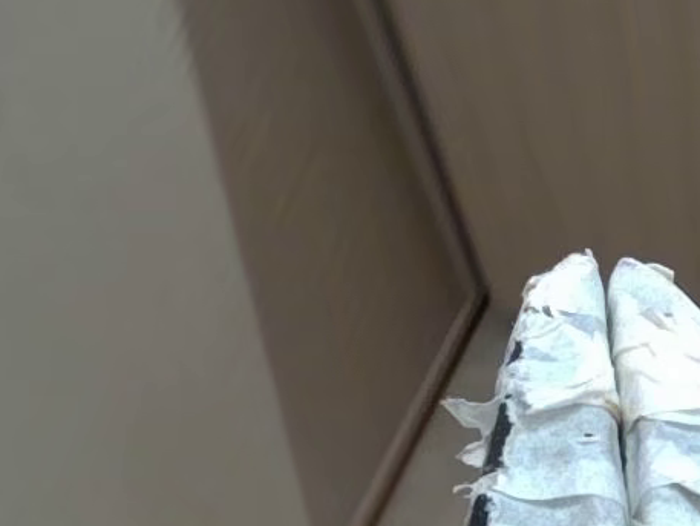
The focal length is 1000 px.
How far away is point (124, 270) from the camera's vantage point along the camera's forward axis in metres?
0.66

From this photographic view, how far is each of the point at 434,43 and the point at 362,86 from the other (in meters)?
0.10

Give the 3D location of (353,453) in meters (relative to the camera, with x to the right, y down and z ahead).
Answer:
(0.006, 0.180, 0.935)

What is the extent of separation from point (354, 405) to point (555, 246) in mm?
236

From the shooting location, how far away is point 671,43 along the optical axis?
26.22 inches

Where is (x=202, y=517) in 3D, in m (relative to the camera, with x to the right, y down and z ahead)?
(-0.108, 0.193, 0.763)

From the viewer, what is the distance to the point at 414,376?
3.308 ft

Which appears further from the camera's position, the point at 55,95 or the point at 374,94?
the point at 374,94

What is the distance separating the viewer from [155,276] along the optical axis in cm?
68.5

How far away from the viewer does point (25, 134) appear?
0.58 m

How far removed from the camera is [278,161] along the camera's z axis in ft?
2.53

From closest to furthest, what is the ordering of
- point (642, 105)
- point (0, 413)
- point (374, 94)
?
point (0, 413)
point (642, 105)
point (374, 94)

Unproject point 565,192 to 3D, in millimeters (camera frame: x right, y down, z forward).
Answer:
(186, -60, 837)

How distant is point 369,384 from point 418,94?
0.27 meters

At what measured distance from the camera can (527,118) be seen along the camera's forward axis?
78.8 centimetres

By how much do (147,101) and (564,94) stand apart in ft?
0.98

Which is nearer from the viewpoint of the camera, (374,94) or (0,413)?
(0,413)

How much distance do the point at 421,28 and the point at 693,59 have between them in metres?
0.21

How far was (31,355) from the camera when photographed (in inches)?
23.94

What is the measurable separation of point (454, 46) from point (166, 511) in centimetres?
40.2

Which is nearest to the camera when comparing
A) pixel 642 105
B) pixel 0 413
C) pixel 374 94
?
pixel 0 413

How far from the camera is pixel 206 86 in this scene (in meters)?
0.70
